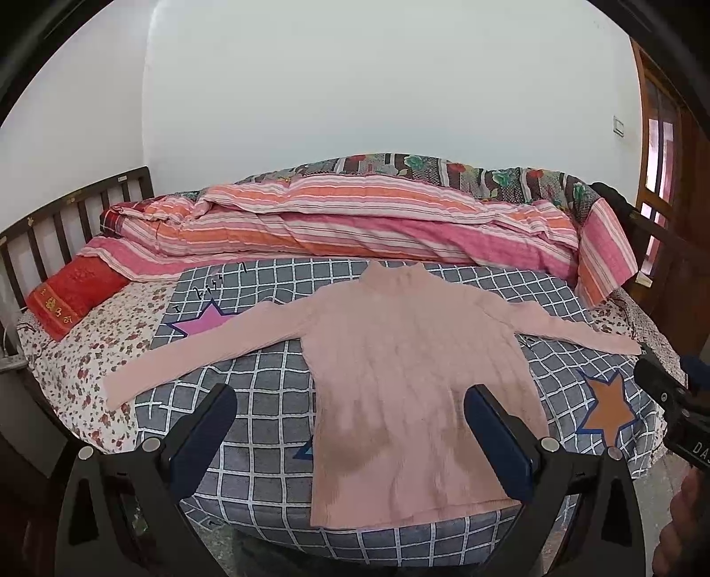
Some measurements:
distance camera the spot at (295, 82)
Roughly is fine. Don't use digits.
Answer:
six hundred sixty-four millimetres
Let me know the depth of the rolled striped pink quilt seen at (355, 226). Roughly is fine. Don't use digits.
Answer:
six hundred thirty-six millimetres
In this photo, does the spot at (154, 195) lie less than 2400 millimetres from the point the shot was taken from?
Answer:
yes
Where in the image can you see the grey checked blanket?
Answer:
(266, 390)
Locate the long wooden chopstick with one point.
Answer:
not in this picture
Do you see a pink long-sleeved knit sweater anywhere?
Answer:
yes
